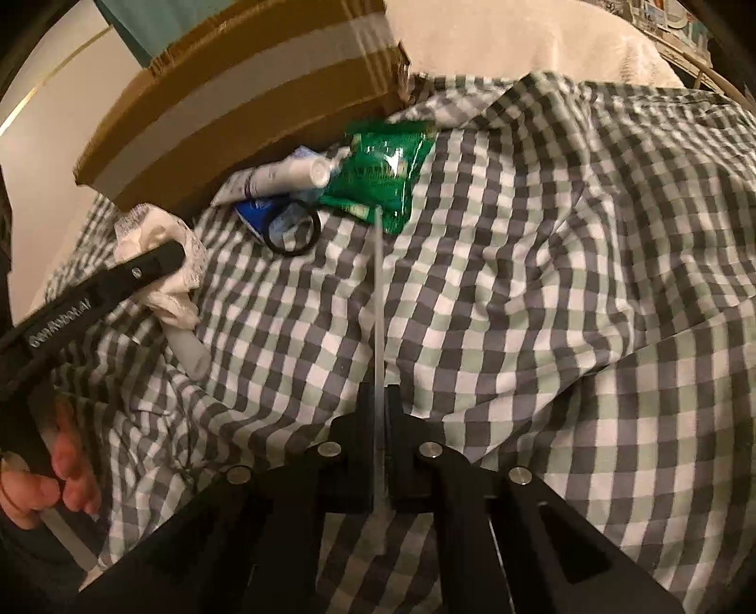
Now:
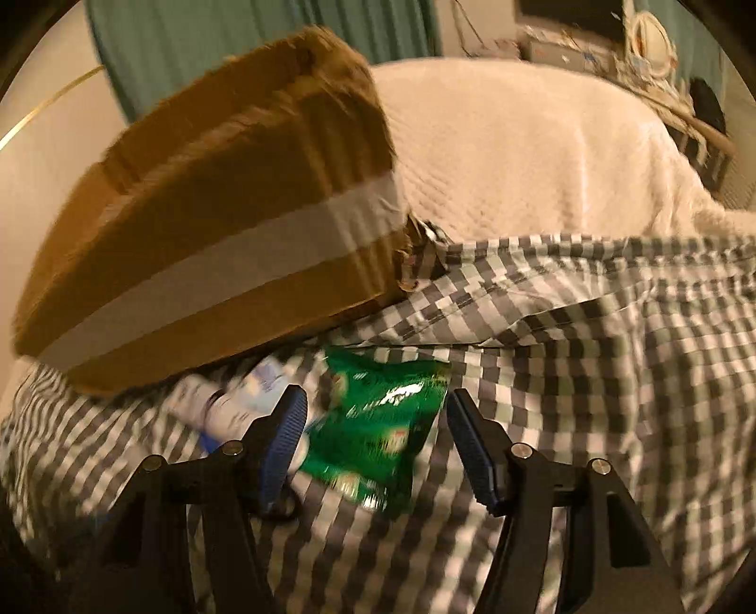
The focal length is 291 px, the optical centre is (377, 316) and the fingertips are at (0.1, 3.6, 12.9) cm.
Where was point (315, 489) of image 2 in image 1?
[333, 221]
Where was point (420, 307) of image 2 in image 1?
[415, 108]
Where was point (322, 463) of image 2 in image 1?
[340, 198]
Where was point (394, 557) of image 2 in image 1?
[398, 264]
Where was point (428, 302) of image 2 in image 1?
[421, 105]
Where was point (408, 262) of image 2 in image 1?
[400, 73]
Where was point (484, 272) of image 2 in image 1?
[461, 91]
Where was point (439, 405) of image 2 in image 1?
[429, 151]
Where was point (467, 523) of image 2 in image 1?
[461, 240]
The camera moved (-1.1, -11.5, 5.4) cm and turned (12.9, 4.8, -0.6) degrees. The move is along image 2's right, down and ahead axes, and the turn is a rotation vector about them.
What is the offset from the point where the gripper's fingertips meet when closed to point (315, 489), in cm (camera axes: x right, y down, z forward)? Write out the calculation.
In image 1: (333, 221)
Lens distortion: too large to triangulate
Estimated depth ≈ 13.6 cm
Right of the camera ≈ -3.4 cm
Down from the camera ≈ 9.5 cm
From the fingertips = (right, down, depth) − fingertips = (-3.4, 9.5, 13.6) − (0.1, 3.6, 12.9) = (-3.5, 5.9, 0.7) cm
Would closing now pinch that exact spot? no
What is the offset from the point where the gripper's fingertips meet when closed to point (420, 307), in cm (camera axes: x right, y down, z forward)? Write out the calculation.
In image 1: (415, 108)
Lens distortion: too large to triangulate
Estimated depth ≈ 17.2 cm
Right of the camera = (x − centre x) × depth / focal length = (420 − 377) × 17.2 / 291 = 2.5 cm
Down from the camera = (y − centre y) × depth / focal length = (307 − 316) × 17.2 / 291 = -0.5 cm
From the fingertips = (right, down, depth) − fingertips = (2.5, -0.5, 17.2) − (0.1, 3.6, 12.9) = (2.4, -4.1, 4.3) cm
Would closing now pinch that exact spot? no
